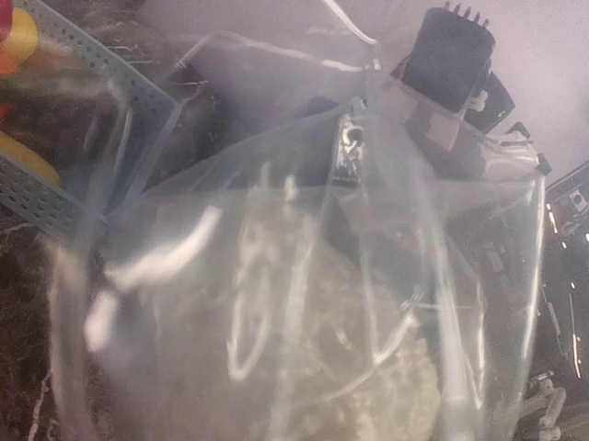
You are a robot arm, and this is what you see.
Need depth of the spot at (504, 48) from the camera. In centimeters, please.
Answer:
37.6 cm
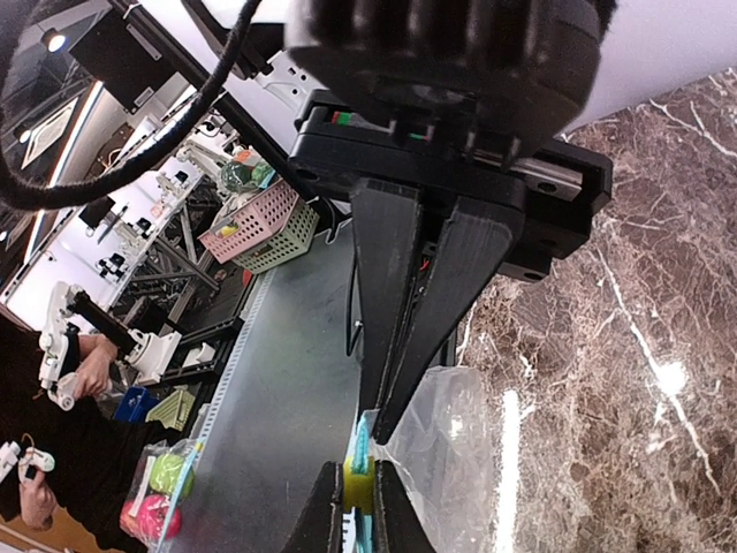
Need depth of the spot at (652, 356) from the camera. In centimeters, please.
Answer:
27.2 cm
